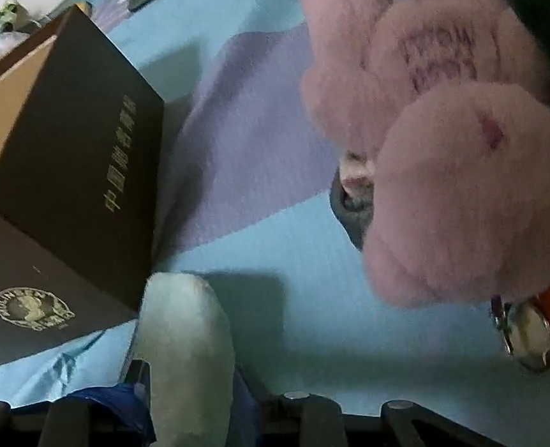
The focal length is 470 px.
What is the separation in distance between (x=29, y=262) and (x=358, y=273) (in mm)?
147

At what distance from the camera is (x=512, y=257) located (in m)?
0.105

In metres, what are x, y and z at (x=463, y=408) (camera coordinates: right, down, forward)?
(0.069, 0.063, 0.151)

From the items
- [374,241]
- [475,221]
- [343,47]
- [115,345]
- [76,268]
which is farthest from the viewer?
[115,345]

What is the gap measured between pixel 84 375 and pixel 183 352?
0.123 metres

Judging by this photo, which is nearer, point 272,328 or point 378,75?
point 378,75

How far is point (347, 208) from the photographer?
16.4cm

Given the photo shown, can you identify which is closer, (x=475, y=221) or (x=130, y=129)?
(x=475, y=221)

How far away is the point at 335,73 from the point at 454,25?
43 millimetres

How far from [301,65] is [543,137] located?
223mm

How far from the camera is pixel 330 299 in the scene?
20.0cm

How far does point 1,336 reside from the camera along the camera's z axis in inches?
9.66

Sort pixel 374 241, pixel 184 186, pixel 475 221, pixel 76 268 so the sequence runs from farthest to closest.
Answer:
1. pixel 184 186
2. pixel 76 268
3. pixel 374 241
4. pixel 475 221

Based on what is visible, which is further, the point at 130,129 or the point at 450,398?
the point at 130,129

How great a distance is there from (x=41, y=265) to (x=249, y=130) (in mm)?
148

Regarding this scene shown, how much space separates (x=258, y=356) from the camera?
200 millimetres

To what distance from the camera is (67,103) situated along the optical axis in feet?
0.790

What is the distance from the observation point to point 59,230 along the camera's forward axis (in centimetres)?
20.3

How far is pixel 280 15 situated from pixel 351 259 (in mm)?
226

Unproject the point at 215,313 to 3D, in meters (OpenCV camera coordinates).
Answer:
(-0.020, 0.030, 0.156)

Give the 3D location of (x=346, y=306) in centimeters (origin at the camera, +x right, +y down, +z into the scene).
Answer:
(3.0, 3.4, 19.5)

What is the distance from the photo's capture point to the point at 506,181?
10.0 centimetres

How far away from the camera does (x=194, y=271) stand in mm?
245
